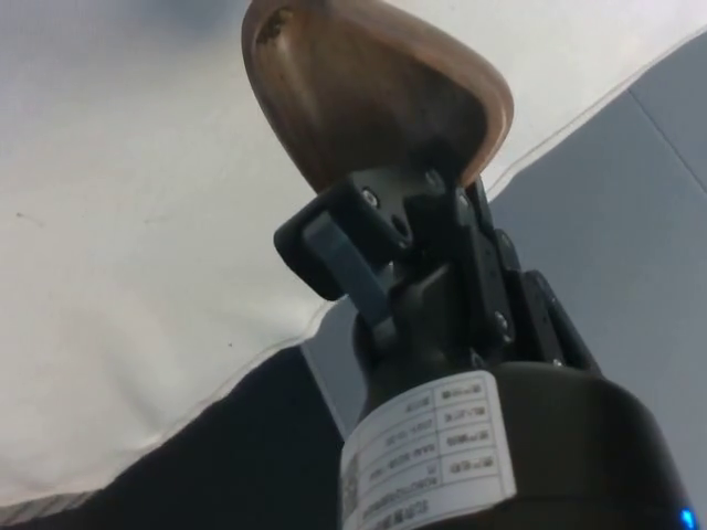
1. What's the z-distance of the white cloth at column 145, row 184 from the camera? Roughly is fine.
35 cm
